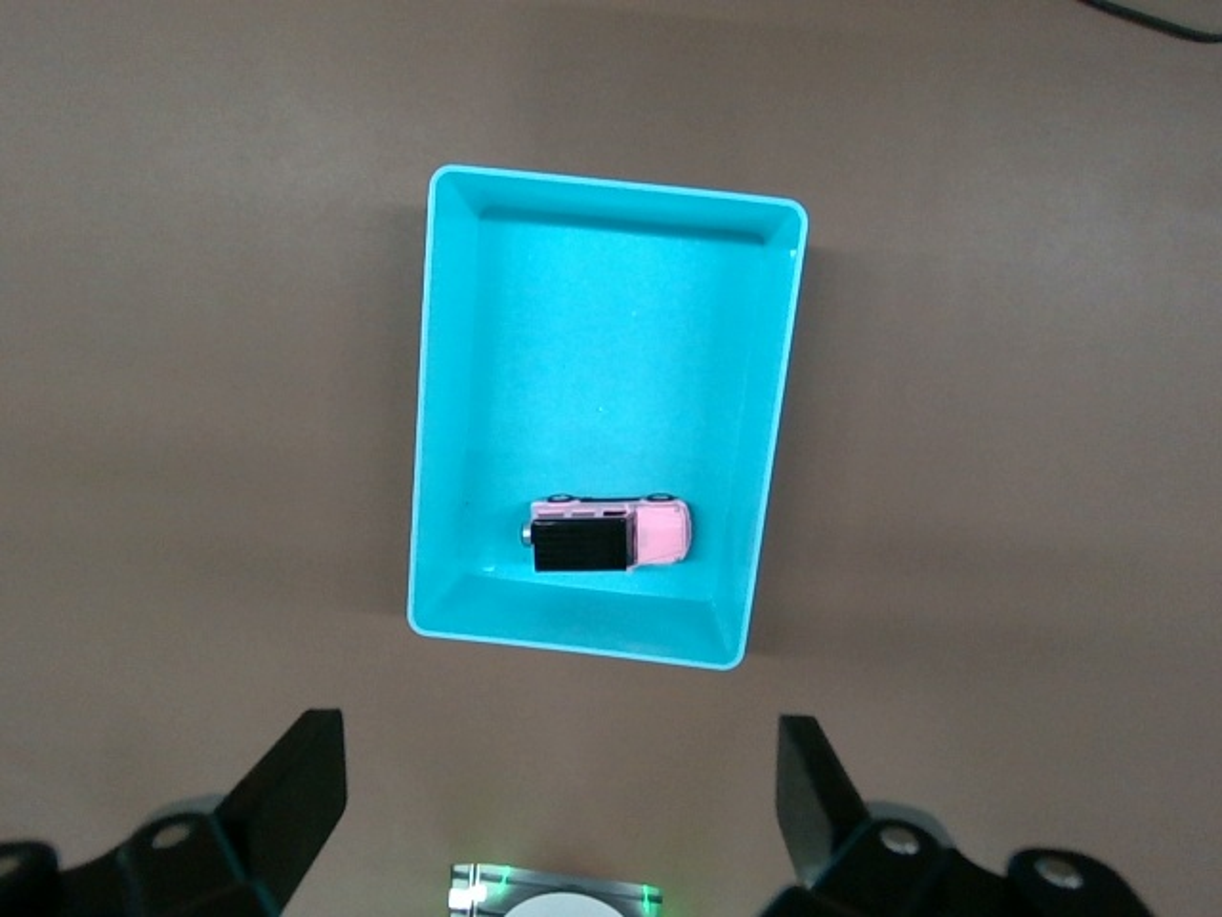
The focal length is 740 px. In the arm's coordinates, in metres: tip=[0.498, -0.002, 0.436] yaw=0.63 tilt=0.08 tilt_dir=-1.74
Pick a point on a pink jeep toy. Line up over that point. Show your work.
Pink jeep toy: pixel (575, 533)
Spot straight below the gripper: (627, 443)
Offset right in the image ≈ -0.038 m
Offset up in the image ≈ -0.062 m
Image right, in the arm's axes = (cos(yaw), sin(yaw)) = (cos(0.63), sin(0.63)) = (0.808, 0.589)
Image up, in the arm's axes = (-sin(yaw), cos(yaw)) = (-0.589, 0.808)
Move = offset right * image right + offset up * image up = -0.038 * (0.808, 0.589) + (-0.062) * (-0.589, 0.808) = (0.006, -0.072) m
Goal = tip + move = (0.498, -0.002) + (0.006, -0.072) = (0.504, -0.074) m
Distance to move = sqrt(0.006^2 + (-0.072)^2) = 0.072 m
Lined up already (within 0.02 m)? 0.072 >= 0.02, so no
